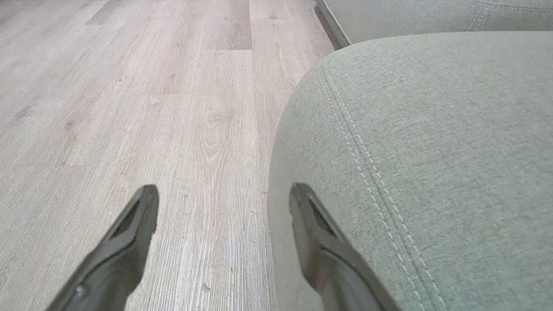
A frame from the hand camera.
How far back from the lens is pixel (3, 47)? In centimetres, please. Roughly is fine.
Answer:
Approx. 115cm
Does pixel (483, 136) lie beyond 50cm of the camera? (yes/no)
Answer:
No
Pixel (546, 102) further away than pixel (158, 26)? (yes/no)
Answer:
No
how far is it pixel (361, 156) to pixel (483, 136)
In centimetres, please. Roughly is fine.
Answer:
Approx. 8cm
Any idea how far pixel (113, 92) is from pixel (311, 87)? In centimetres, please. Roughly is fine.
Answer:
Approx. 78cm
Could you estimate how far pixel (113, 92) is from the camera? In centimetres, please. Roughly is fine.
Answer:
Approx. 93cm
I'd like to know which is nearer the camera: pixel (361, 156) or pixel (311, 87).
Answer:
Pixel (361, 156)
